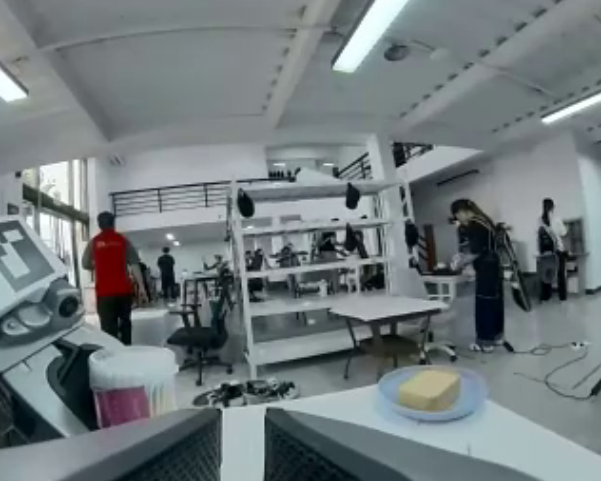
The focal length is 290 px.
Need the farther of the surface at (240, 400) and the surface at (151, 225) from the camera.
The surface at (151, 225) is more distant.
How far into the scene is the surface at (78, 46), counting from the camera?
Somewhere near 1.58 metres.
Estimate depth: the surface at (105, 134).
About 2.63 metres from the camera.
